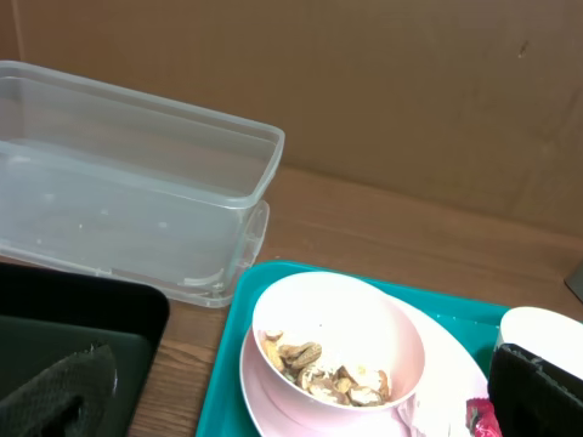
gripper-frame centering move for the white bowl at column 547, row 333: 21.7 cm right / 17.1 cm down
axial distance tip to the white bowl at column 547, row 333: 19.8 cm
